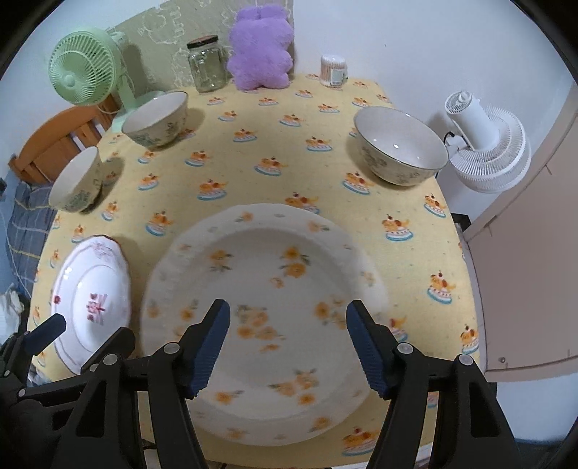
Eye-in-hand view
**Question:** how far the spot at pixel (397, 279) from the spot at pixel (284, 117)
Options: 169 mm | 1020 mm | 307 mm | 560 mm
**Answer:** 307 mm

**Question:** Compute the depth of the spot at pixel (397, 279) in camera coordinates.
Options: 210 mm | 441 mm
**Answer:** 210 mm

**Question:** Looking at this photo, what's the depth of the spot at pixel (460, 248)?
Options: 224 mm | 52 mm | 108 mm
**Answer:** 224 mm

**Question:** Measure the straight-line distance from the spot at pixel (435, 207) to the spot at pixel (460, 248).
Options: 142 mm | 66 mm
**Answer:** 66 mm

